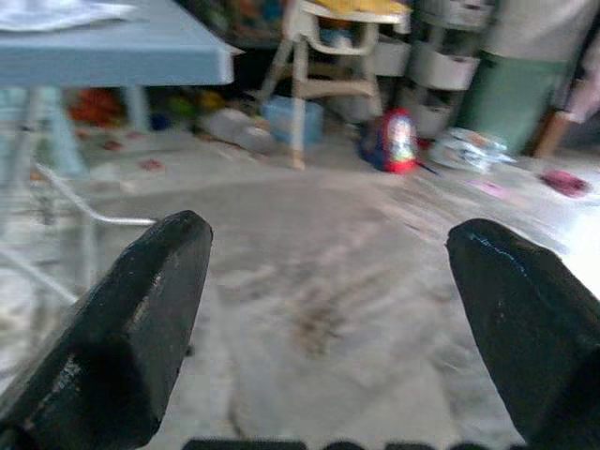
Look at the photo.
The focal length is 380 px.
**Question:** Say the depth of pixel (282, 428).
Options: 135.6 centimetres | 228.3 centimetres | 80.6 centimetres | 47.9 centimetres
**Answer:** 80.6 centimetres

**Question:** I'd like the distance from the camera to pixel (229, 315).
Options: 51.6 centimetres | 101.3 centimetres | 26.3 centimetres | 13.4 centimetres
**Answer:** 101.3 centimetres

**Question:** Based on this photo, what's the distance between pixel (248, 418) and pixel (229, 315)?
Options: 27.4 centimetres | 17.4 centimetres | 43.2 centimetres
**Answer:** 27.4 centimetres

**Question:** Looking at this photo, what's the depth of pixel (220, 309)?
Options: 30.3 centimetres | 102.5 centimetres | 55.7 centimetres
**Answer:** 102.5 centimetres

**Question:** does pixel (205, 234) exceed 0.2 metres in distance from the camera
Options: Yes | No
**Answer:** No

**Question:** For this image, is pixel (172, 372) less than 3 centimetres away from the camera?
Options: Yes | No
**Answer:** No

